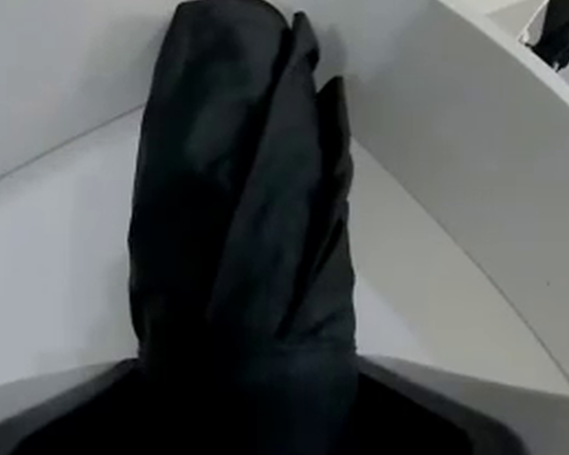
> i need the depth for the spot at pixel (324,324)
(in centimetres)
Its depth is about 9.0 centimeters.
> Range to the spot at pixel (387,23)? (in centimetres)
It's about 11.1 centimeters away.
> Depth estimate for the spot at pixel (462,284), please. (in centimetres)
Roughly 13.2 centimeters.
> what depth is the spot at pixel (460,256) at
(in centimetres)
About 13.8 centimeters.
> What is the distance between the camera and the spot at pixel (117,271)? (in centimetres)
Its depth is about 10.5 centimeters.
